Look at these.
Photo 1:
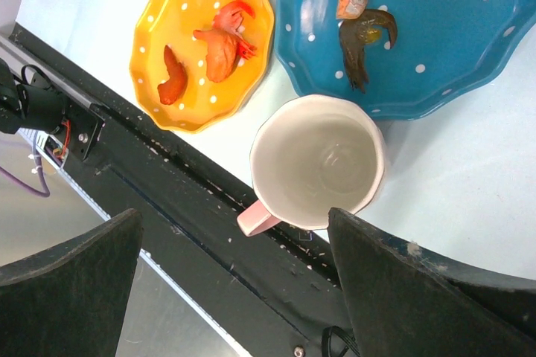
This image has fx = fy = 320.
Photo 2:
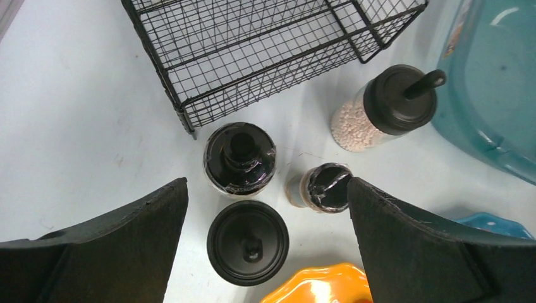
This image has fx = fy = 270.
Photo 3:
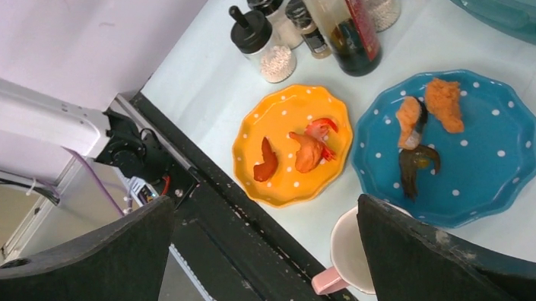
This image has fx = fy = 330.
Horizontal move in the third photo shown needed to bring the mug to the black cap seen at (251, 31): left.
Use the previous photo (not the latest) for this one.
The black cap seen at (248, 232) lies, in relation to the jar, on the left side of it in the image.
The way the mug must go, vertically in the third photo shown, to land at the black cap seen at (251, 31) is up.
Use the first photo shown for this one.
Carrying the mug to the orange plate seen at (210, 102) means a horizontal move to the left in the frame.
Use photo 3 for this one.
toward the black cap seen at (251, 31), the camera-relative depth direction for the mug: farther
